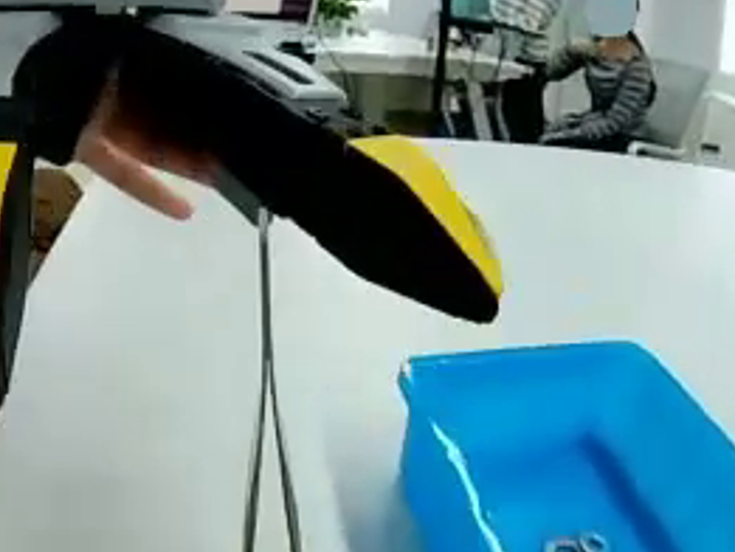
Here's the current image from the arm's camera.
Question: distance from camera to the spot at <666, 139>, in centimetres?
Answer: 225 centimetres

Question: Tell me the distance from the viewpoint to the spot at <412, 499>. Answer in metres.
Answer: 0.22 metres

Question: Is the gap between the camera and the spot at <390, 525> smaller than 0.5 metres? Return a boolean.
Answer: true

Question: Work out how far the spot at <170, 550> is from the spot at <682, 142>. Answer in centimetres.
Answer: 260 centimetres

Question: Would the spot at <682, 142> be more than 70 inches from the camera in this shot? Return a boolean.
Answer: true

